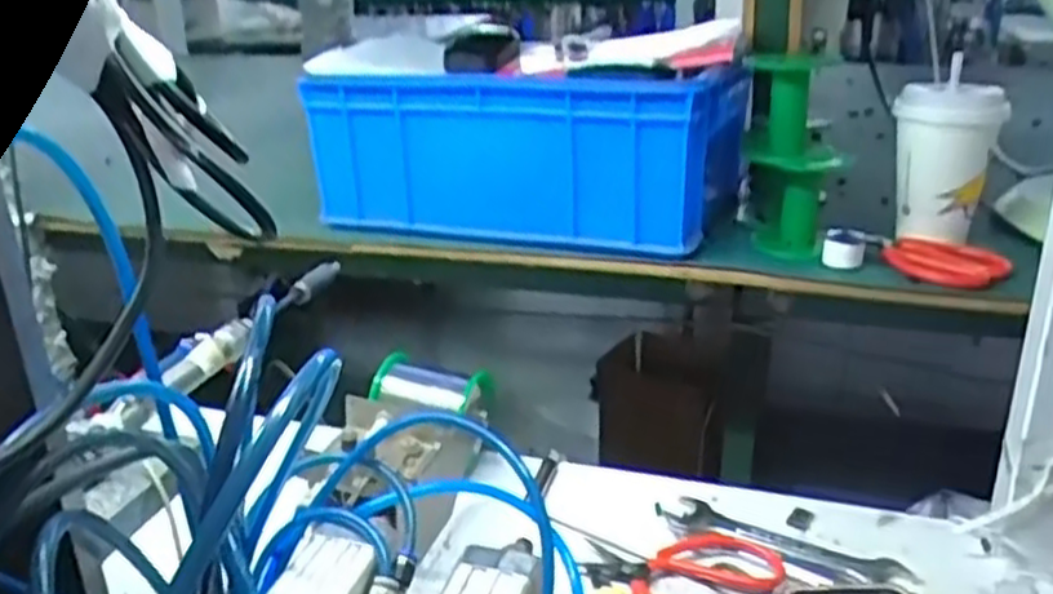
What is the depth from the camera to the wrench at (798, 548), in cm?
58.2
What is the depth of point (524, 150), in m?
0.70
